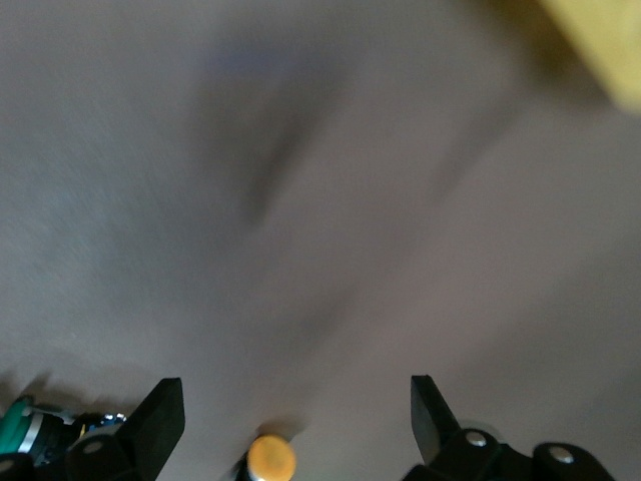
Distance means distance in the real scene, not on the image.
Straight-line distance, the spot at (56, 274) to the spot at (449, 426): 19.6 centimeters.
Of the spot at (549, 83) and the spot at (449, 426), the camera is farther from the spot at (549, 83).
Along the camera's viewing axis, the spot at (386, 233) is 21.8 centimeters out.
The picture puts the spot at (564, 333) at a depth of 30.2 centimeters.
